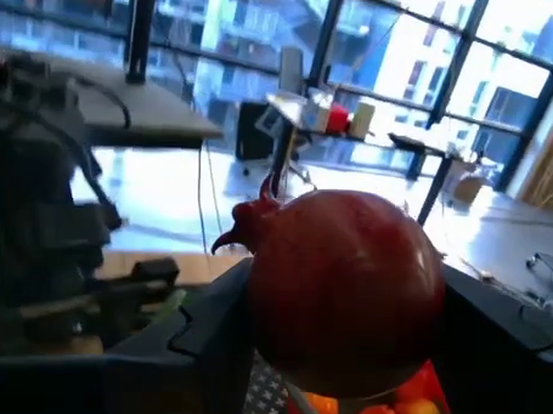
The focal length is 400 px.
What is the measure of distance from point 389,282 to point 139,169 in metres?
3.180

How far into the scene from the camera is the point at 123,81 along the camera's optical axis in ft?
3.638

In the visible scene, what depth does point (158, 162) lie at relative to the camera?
10.722 ft

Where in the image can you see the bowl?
(428, 384)

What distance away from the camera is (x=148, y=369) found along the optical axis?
0.045 m

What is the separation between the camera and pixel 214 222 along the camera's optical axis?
2584mm

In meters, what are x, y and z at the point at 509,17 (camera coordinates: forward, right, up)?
(3.833, 2.397, 1.950)

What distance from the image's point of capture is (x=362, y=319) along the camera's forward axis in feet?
0.267

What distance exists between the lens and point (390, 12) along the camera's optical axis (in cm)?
347.1

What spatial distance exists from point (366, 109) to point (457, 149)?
0.864m

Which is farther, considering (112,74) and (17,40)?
(17,40)

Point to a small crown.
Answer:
(255,216)

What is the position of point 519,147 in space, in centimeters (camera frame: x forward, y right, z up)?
(473.1, 306.7, 75.2)

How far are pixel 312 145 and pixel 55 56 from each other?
9.225 ft

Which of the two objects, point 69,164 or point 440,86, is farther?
point 440,86

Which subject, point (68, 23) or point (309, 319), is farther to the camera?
point (68, 23)

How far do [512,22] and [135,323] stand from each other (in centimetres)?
480.7

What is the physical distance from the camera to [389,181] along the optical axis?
13.345 ft

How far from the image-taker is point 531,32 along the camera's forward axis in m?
3.989
